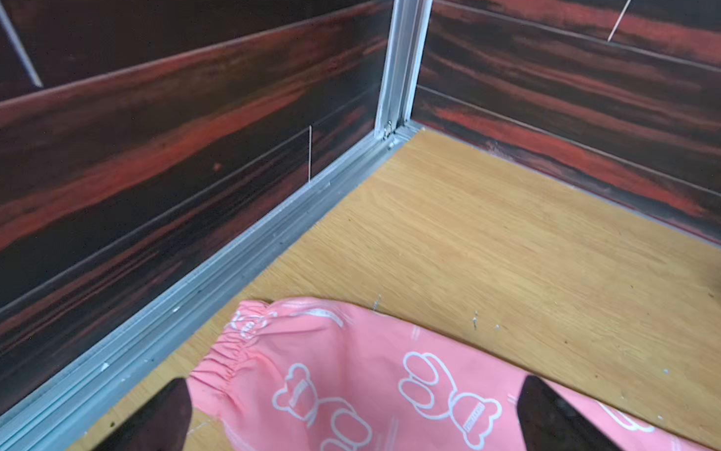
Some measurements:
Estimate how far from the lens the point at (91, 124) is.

about 0.192 m

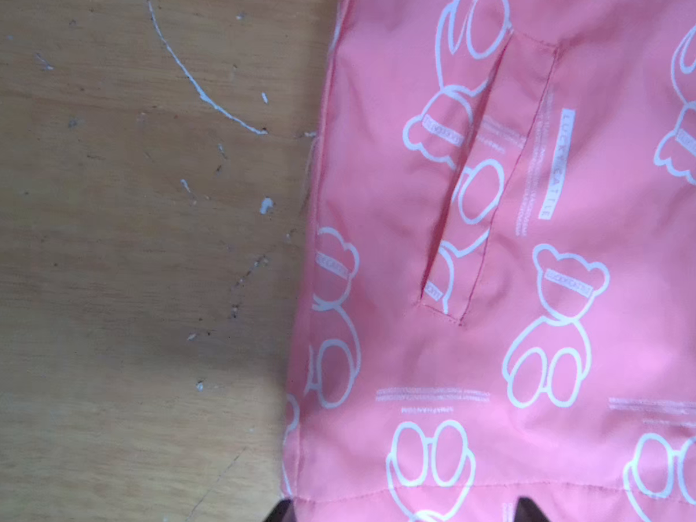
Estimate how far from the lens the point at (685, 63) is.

about 0.143 m

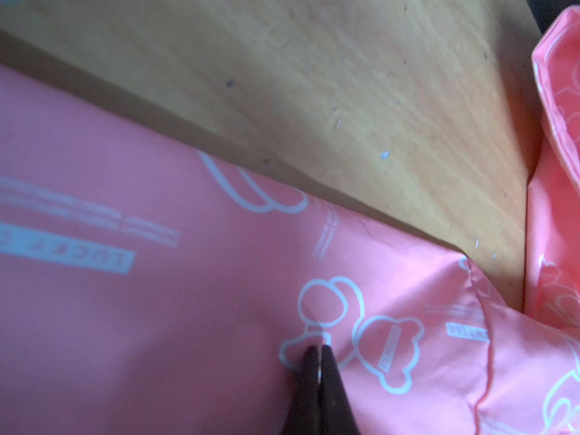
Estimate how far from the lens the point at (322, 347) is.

about 0.089 m

